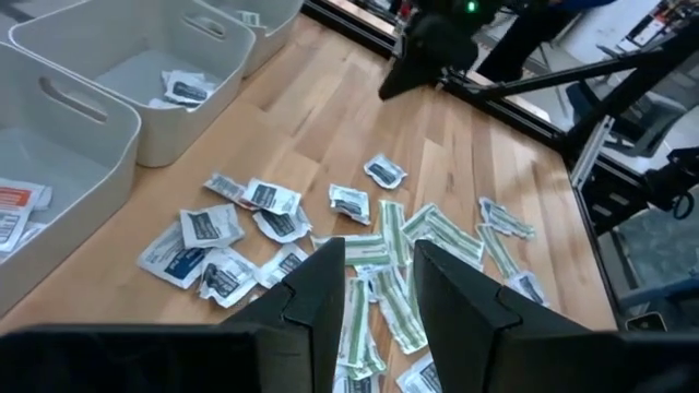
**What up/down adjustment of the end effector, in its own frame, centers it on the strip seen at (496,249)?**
You'd move 16.6 centimeters down.

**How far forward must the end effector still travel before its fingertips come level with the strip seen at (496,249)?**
The strip seen at (496,249): 32.0 centimeters.

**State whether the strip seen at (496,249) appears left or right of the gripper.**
Hmm, right.

